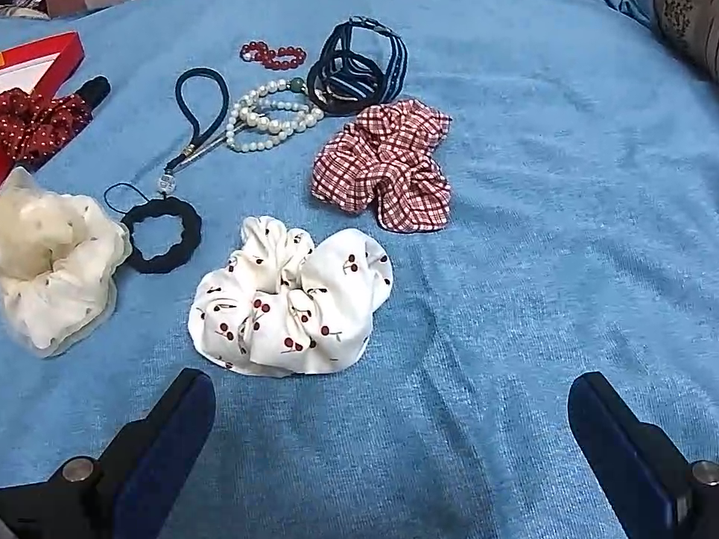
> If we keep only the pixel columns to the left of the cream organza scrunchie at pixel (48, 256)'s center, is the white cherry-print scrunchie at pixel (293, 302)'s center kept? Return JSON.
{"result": "no"}
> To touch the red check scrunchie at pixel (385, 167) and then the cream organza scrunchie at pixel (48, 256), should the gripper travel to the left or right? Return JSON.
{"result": "left"}
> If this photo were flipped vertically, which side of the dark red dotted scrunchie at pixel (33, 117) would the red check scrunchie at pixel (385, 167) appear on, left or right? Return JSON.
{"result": "right"}
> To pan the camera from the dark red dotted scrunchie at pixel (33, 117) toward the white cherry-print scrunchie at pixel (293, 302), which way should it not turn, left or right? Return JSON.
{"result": "left"}
